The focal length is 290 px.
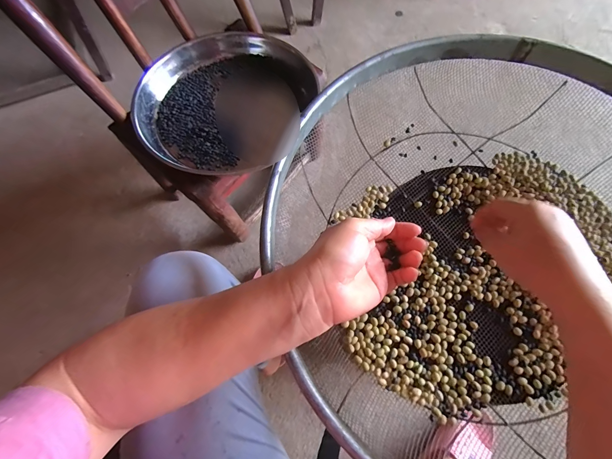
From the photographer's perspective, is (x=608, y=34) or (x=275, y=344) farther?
(x=608, y=34)

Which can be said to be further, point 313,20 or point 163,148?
point 313,20

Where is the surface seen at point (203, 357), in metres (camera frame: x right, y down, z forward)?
(-0.077, 0.097, 0.220)

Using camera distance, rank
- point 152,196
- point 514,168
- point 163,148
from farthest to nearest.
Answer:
1. point 152,196
2. point 163,148
3. point 514,168

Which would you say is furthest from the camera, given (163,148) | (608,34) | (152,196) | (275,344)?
(608,34)

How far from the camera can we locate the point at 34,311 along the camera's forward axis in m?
0.759

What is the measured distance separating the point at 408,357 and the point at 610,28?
1428mm

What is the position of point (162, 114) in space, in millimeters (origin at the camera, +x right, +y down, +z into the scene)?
(-272, -218, 561)

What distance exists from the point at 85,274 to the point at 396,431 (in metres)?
0.840

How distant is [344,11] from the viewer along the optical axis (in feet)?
3.559

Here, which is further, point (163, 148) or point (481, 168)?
point (163, 148)

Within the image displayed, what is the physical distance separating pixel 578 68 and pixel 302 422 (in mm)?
767

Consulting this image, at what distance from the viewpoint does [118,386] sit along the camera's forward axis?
0.732ft

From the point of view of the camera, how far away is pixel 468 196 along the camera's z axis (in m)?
0.396

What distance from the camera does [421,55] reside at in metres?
0.377

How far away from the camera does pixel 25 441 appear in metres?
0.185

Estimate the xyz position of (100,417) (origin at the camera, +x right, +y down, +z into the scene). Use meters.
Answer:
(-0.155, 0.142, 0.222)

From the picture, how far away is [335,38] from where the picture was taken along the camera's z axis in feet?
3.476

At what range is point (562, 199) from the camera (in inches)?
15.12

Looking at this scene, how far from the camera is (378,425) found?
63.3 cm

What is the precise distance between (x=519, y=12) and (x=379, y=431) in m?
1.451

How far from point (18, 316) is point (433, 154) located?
1.026m

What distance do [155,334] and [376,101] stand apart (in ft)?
3.066
